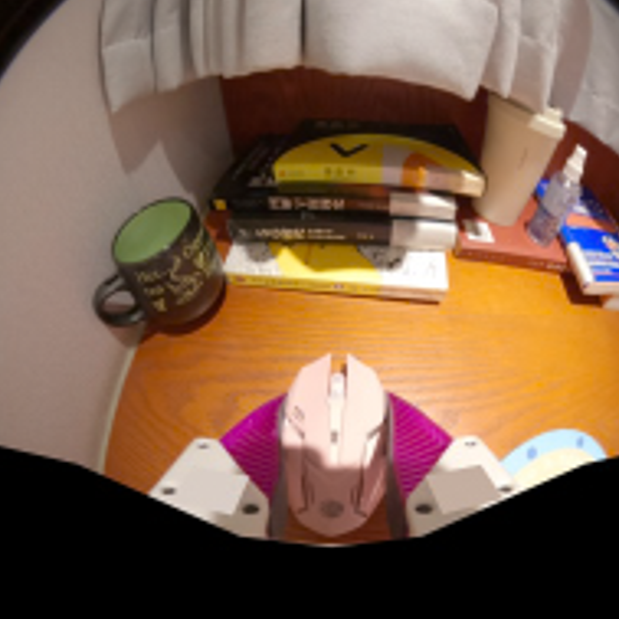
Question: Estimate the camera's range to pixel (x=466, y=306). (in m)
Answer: 0.248

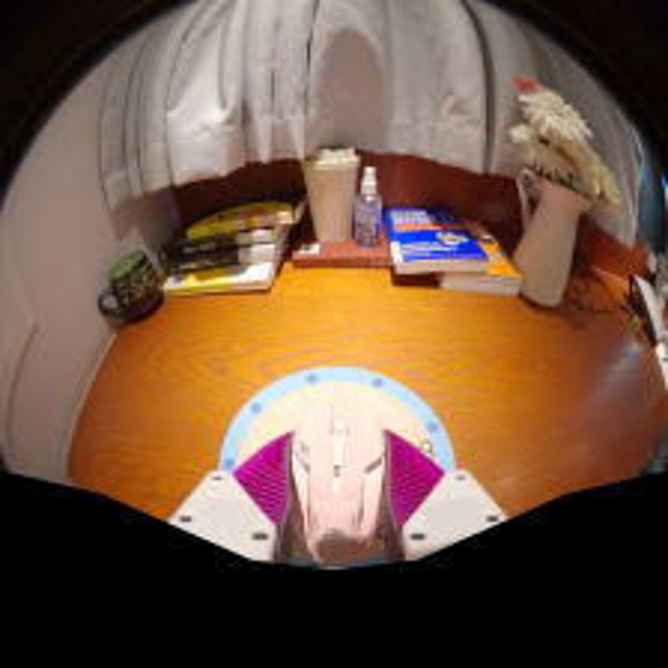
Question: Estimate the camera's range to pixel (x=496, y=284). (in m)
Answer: 0.352

